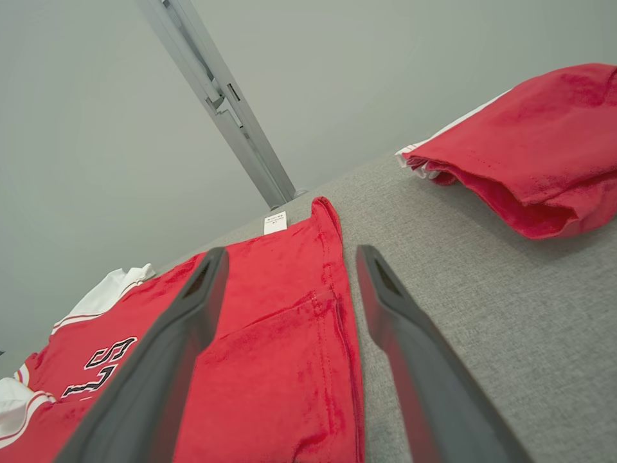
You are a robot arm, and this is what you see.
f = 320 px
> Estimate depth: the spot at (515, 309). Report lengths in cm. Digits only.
17.8
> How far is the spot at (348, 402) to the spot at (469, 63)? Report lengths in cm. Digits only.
67.2
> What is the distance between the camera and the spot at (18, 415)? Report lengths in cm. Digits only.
27.0
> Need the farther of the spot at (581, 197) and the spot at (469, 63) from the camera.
spot at (469, 63)
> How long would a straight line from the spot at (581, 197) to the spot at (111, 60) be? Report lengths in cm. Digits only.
68.5
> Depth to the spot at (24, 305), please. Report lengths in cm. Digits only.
79.8
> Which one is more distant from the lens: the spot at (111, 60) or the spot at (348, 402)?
spot at (111, 60)
